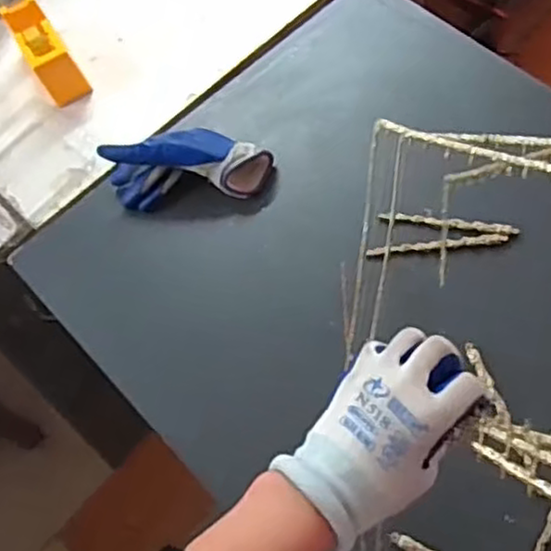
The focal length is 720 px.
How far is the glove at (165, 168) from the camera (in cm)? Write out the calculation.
Opposite edges: (110, 177), (273, 156)
Real span ≈ 19.3 cm
Span in pixels = √((273 - 110)² + (177 - 156)²) = 164 px
Depth = focal length × real span / span in pixels = 720 × 19.3 / 164 = 84.7 cm
